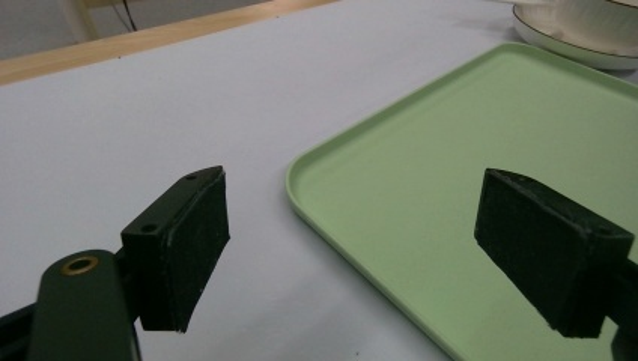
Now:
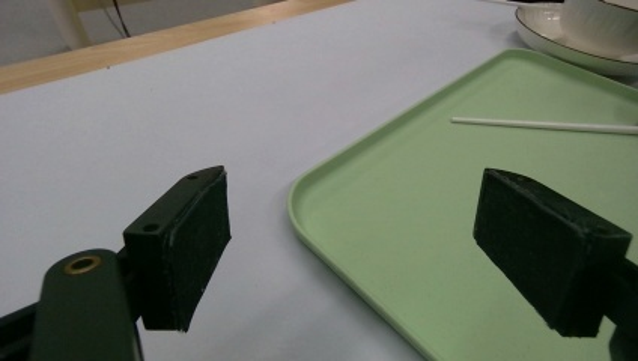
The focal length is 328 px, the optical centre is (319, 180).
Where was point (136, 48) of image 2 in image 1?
[144, 41]
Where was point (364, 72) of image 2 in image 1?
[363, 64]
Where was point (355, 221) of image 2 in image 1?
[349, 200]
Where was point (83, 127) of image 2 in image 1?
[95, 111]
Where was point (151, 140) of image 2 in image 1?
[158, 124]
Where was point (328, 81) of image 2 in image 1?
[328, 72]
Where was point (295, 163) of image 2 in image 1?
[294, 146]
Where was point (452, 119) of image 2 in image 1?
[445, 108]
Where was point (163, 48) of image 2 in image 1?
[170, 41]
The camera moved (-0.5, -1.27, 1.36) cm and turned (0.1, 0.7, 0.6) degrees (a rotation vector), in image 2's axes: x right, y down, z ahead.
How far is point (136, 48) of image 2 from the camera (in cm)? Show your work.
In image 1: (144, 41)
Lens distortion: small
Corrected for the turn = (144, 41) rotated by (-0.1, -0.7, -0.6) degrees = (137, 43)
Parallax in y = 43 - 48 = -5 px, too small to triangulate
Estimated depth ~ 36.5 cm
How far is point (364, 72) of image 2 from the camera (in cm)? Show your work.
In image 1: (363, 64)
Lens distortion: small
Corrected for the turn = (363, 64) rotated by (-0.1, -0.7, -0.6) degrees = (358, 64)
Parallax in y = 64 - 72 = -8 px, too small to triangulate
Estimated depth ~ 34.0 cm
